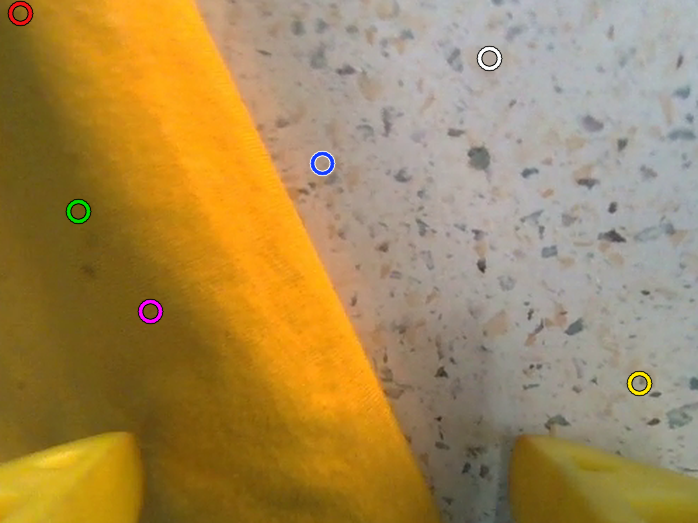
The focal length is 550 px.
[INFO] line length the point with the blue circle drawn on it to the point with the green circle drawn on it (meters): 0.04
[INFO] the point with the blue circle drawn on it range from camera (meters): 0.09
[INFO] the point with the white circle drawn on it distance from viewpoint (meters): 0.08
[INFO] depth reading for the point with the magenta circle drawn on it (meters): 0.09
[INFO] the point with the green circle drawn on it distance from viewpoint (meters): 0.09
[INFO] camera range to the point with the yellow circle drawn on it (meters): 0.09
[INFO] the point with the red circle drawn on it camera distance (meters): 0.09
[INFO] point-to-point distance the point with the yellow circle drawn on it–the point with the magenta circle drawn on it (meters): 0.08
